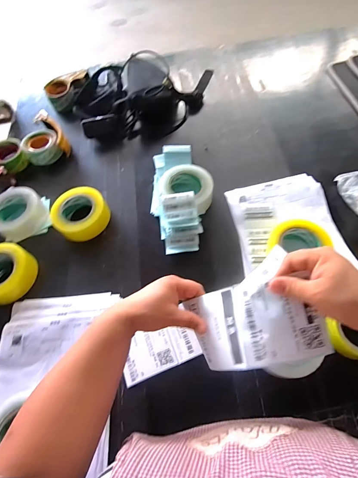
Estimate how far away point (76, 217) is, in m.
0.599
